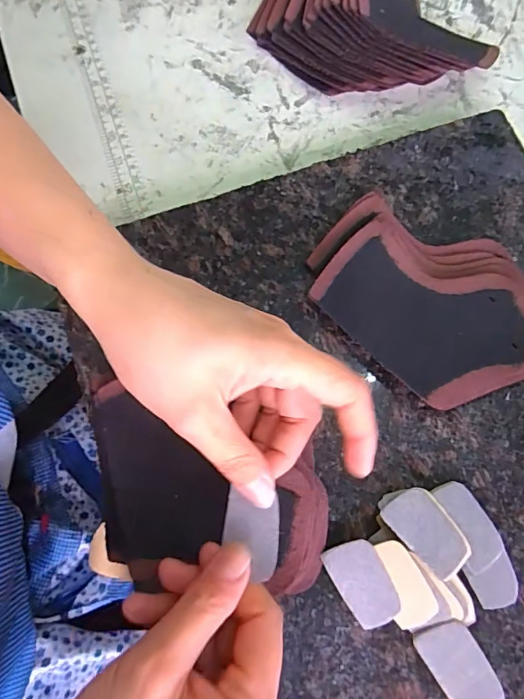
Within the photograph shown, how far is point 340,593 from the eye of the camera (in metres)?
0.249

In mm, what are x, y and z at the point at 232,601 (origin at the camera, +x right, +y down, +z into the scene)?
(-13, 114, 201)

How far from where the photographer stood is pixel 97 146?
1.212 ft

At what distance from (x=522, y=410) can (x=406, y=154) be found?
0.203m

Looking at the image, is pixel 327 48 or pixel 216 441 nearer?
pixel 216 441

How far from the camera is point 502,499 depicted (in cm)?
26.1

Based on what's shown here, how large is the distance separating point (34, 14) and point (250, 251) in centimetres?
31.1

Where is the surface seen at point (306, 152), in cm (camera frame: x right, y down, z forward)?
(3.7, -15.9, 36.0)

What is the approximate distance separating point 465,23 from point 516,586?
450mm

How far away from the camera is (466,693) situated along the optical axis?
231mm

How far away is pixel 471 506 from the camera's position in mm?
254

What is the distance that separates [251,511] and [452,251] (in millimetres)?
219

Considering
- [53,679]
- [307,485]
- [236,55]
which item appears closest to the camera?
[307,485]

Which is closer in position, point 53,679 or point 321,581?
point 321,581

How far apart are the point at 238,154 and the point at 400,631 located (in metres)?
0.352

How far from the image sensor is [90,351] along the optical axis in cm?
29.8

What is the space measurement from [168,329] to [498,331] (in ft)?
0.676

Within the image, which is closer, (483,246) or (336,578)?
(336,578)

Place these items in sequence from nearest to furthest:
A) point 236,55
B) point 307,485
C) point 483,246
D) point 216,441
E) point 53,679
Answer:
point 216,441
point 307,485
point 483,246
point 53,679
point 236,55

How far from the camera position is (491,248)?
302 mm

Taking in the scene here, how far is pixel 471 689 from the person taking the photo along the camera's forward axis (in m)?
0.230

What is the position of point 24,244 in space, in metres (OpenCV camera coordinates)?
(-0.112, -0.050, 0.221)

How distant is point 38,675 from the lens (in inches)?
13.08
